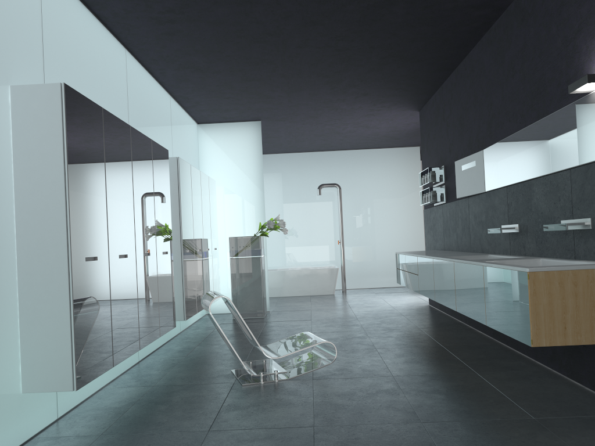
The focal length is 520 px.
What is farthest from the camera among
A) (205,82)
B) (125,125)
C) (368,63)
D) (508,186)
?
(205,82)

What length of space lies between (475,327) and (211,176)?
5.68 metres

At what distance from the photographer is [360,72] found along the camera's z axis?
7.54 metres

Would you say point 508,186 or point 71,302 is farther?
point 508,186

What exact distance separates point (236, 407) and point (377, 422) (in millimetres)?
1198

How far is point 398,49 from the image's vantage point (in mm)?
6684

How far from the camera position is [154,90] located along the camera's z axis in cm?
737

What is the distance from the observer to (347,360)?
5725 mm

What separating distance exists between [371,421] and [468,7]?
14.5 ft

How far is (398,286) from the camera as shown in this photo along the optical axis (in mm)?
13887

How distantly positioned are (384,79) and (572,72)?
3891mm

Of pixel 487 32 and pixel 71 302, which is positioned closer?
pixel 71 302

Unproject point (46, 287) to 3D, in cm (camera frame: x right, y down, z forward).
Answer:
(-180, 38, 369)

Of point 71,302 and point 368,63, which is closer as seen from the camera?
point 71,302

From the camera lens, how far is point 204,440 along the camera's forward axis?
358cm

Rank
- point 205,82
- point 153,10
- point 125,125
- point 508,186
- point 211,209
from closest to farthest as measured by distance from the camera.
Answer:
1. point 125,125
2. point 153,10
3. point 508,186
4. point 205,82
5. point 211,209

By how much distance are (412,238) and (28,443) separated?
11472mm

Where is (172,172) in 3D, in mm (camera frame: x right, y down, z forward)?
(-1692, -839, 6959)

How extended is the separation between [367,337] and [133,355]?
3.05 metres

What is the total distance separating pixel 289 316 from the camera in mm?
9325

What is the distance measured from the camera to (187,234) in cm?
727

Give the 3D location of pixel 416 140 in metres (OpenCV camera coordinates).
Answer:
(3.05, -2.39, 13.16)

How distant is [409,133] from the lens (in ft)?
39.9
